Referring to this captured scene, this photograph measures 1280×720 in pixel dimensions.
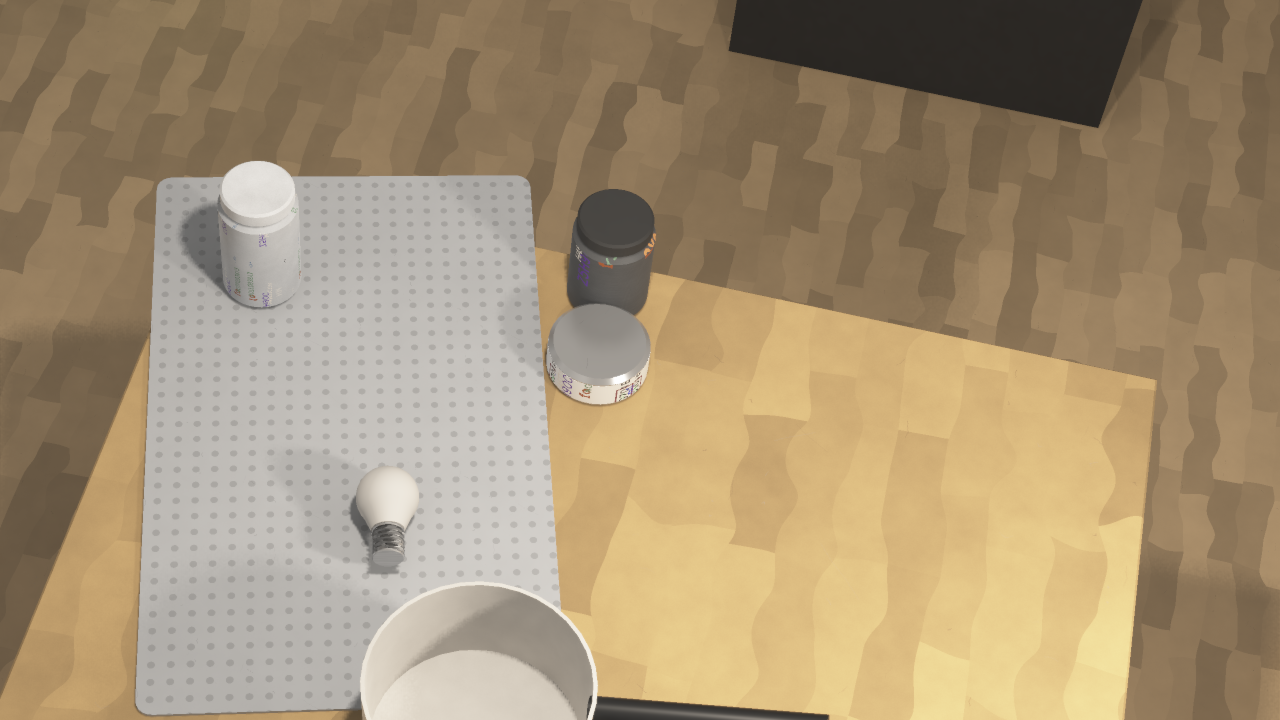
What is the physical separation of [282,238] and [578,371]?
0.863ft

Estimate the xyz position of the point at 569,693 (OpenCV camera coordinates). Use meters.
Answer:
(-0.053, 0.251, 1.885)

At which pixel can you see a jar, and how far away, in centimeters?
[612,251], 203.9 centimeters

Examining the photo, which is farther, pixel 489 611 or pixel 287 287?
pixel 287 287

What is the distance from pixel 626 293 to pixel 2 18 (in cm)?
135.4

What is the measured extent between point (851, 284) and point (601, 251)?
3.233ft

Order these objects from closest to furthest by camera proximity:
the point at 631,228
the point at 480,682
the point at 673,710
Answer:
the point at 673,710 → the point at 480,682 → the point at 631,228

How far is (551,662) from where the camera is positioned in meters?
1.885

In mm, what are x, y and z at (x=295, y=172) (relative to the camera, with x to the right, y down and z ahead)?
(-415, -226, 3015)

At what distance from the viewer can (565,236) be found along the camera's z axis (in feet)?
9.815

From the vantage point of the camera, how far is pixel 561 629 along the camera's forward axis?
6.040 ft

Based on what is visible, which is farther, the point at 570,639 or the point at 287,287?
the point at 287,287

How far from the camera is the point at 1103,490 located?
2058 millimetres

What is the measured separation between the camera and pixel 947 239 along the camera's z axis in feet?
9.973

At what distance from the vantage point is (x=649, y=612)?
6.403 ft

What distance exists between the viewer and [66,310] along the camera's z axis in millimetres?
2864

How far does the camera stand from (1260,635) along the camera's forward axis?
274.1cm

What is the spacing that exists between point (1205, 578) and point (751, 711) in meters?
1.145
